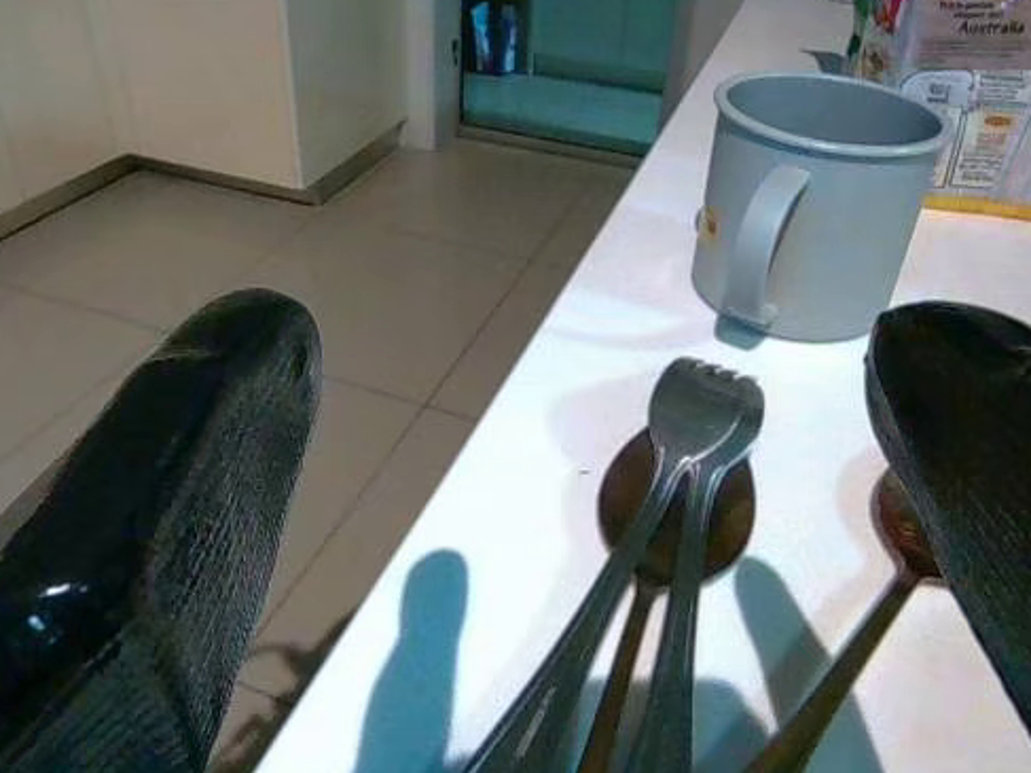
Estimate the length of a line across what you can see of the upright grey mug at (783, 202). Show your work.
Physical size ≈ 7.4 cm
Edges: (704, 190), (915, 223)
Size in the image = √((915 − 704)² + (223 − 190)²) = 214 px
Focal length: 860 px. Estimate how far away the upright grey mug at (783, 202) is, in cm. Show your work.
Distance from the camera = focal length × physical size ÷ size in the image = 860 × 7.4 ÷ 214 = 29.7 cm
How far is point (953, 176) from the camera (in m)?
0.414
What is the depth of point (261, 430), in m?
0.081
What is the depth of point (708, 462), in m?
0.234
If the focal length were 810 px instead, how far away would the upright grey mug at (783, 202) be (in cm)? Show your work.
Distance from the camera = focal length × physical size ÷ size in the image = 810 × 7.4 ÷ 214 = 28.0 cm
